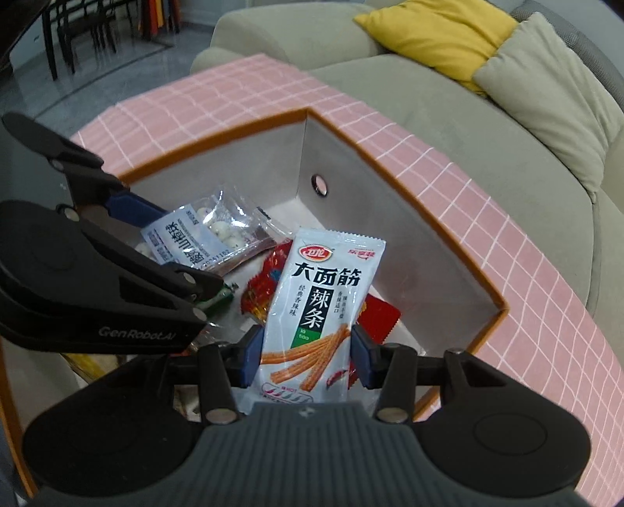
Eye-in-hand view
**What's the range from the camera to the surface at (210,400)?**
That's 62 mm.

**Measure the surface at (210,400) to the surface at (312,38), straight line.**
roughly 732 mm

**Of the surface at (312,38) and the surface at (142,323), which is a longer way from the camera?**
The surface at (312,38) is farther.

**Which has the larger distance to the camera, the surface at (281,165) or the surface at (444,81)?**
Probably the surface at (444,81).

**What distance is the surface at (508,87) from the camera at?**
It's roughly 477 mm from the lens.

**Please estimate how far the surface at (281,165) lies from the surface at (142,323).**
Just about 200 mm.

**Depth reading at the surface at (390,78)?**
I'd say 528 mm.

